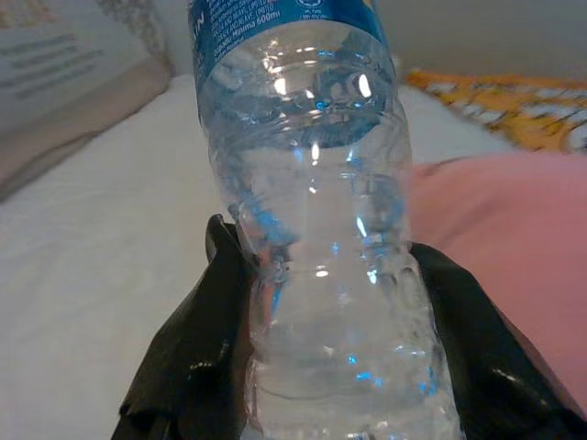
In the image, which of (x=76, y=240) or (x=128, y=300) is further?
(x=76, y=240)

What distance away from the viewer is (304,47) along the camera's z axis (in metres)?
0.09

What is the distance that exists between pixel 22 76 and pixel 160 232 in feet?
1.32

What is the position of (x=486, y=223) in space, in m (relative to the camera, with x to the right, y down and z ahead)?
(0.114, 0.002, 0.224)

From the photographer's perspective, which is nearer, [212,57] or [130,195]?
[212,57]

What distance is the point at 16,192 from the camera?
496 mm

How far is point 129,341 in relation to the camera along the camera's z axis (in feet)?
0.91

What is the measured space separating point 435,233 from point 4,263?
402mm

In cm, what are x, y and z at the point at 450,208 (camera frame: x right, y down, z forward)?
(10.4, -0.8, 25.3)

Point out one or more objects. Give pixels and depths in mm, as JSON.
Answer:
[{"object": "blue label", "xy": [286, 15], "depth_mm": 84}]

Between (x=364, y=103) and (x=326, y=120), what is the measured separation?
1.1 centimetres

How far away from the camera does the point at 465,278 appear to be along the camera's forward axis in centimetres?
7.6

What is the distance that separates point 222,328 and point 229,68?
0.194 ft

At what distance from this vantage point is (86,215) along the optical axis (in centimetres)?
44.6

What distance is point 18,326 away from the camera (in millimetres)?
296

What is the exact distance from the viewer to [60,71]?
66.6cm

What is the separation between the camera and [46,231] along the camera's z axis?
0.42 metres

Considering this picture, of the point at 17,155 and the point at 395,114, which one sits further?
the point at 17,155
